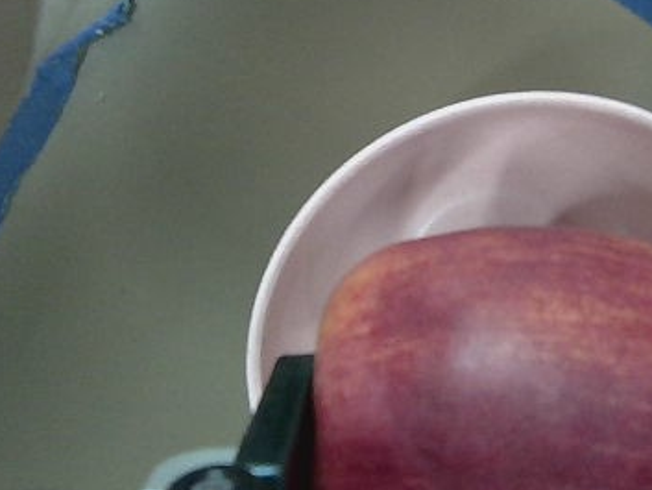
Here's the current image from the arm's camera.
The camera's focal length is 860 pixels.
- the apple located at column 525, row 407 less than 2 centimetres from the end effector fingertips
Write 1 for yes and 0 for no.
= 0
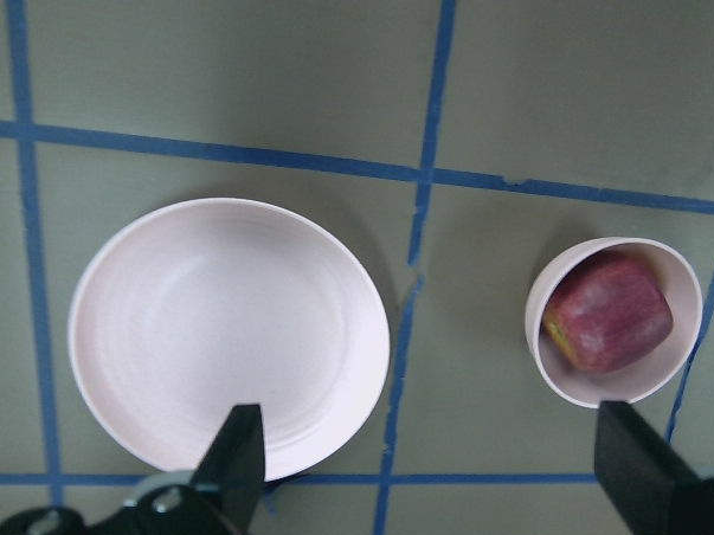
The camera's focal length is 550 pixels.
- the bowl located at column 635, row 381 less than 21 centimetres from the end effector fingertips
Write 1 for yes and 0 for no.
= 0
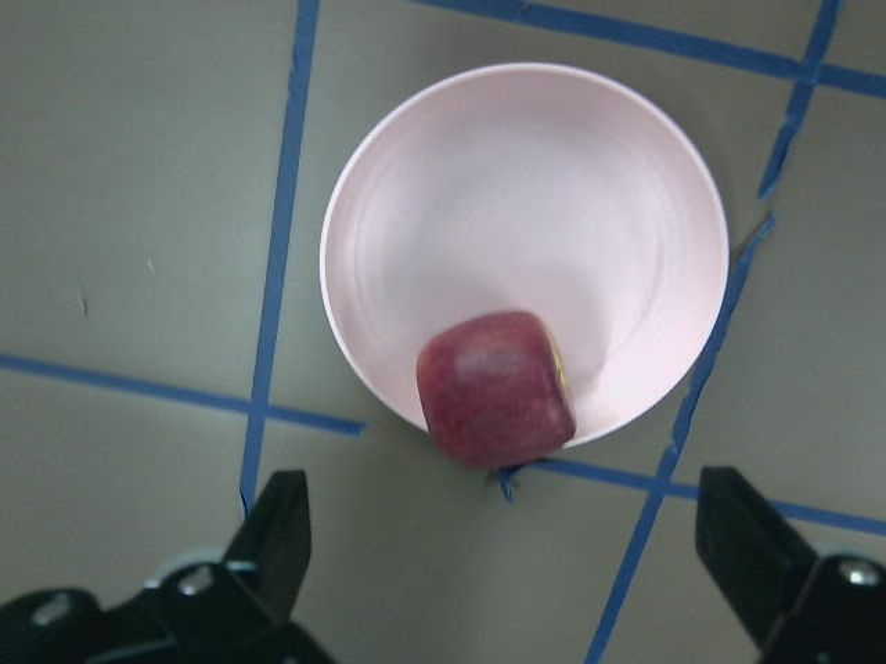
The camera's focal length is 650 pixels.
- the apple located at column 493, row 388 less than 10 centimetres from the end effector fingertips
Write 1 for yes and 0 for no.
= 0
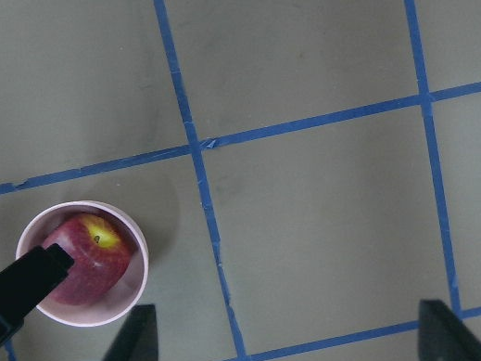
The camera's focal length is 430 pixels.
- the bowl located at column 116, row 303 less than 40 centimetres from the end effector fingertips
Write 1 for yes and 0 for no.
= 1
